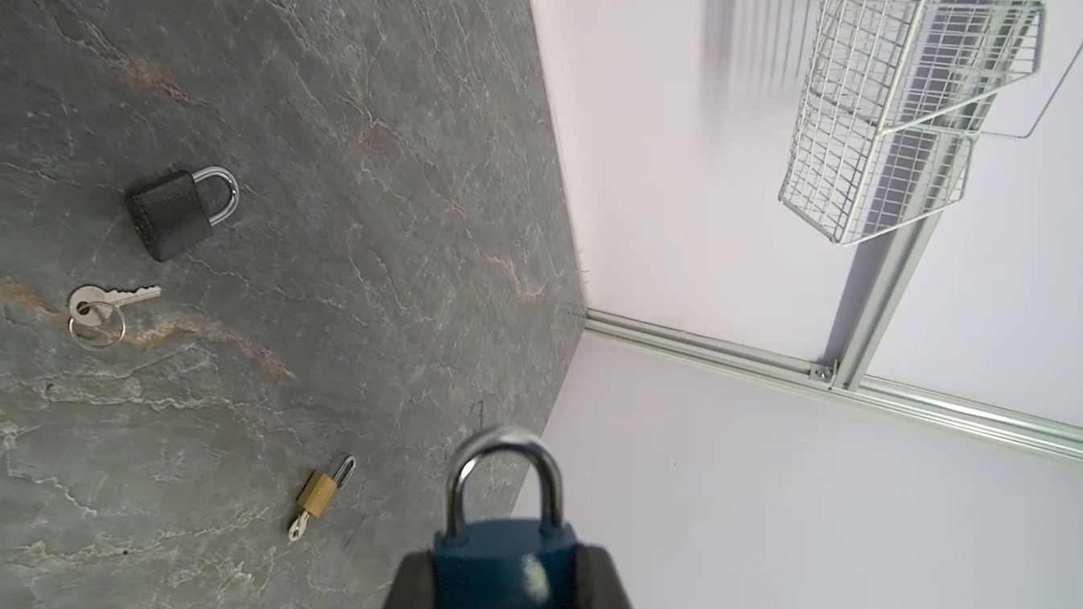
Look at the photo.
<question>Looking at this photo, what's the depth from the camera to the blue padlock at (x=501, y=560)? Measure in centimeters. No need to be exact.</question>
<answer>Looks like 9 centimeters.</answer>
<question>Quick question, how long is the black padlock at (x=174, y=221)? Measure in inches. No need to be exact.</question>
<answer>close to 2 inches</answer>
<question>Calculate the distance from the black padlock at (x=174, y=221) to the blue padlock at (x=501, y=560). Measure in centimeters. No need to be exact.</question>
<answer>It comes to 23 centimeters.</answer>
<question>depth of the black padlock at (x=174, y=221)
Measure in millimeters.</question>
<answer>Looks like 252 millimeters.</answer>
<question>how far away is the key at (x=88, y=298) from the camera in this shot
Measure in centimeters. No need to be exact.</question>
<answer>I'd estimate 24 centimeters.</answer>
